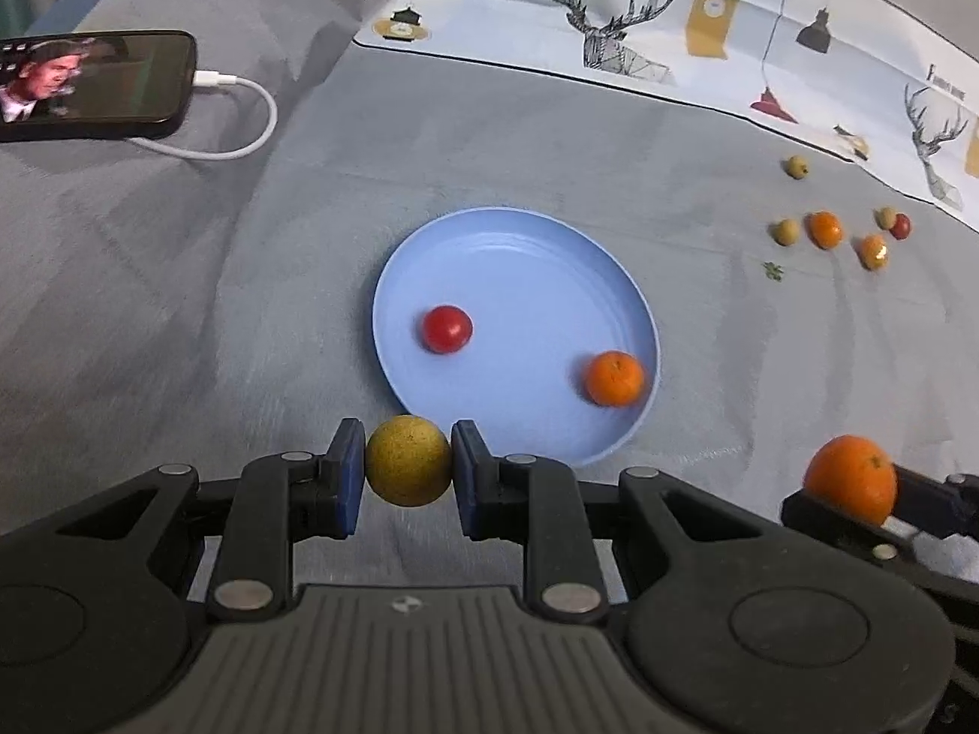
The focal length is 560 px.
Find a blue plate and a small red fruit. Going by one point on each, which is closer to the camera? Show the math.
Blue plate: at (545, 299), depth: about 39.2 cm
Small red fruit: at (445, 326), depth: about 35.2 cm
Compare the depths: 35.2 < 39.2
Closer: small red fruit
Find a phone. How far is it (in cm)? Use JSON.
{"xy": [73, 85], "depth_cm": 23.2}
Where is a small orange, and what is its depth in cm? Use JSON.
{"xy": [853, 475], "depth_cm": 12.9}
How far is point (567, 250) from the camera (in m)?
0.408
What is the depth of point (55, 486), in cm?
18.1
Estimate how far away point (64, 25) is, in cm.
27.1
